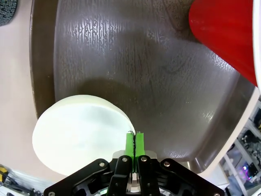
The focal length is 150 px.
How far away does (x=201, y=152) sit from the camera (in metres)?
0.25

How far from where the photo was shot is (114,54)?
0.15m

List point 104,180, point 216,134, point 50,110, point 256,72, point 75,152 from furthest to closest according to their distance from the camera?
point 216,134 → point 75,152 → point 50,110 → point 104,180 → point 256,72

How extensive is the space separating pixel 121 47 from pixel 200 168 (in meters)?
0.26

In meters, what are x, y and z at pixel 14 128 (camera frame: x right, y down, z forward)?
(-0.210, 0.048, 0.202)

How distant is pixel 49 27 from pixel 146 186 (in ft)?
0.55

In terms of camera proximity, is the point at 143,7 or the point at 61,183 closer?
the point at 61,183

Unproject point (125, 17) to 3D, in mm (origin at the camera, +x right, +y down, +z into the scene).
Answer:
(-8, -86, 135)

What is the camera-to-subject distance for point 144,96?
0.18 m

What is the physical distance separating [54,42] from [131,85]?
10.4 cm

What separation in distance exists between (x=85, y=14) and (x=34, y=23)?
5.3 centimetres

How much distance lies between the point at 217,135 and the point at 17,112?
0.34 metres

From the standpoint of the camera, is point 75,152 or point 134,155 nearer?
point 134,155

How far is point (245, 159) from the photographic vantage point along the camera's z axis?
4.510 ft

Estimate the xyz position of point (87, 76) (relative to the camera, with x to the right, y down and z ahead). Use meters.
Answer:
(-0.052, -0.029, 0.165)

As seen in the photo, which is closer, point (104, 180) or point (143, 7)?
point (104, 180)

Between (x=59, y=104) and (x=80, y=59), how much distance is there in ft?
0.18

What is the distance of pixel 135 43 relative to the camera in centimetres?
15.0

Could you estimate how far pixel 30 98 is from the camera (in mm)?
176

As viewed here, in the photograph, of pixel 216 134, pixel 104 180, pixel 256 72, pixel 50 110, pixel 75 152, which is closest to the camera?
pixel 256 72

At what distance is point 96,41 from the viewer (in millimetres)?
145

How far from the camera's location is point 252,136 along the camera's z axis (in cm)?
129.1

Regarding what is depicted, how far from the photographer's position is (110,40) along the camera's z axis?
0.15m
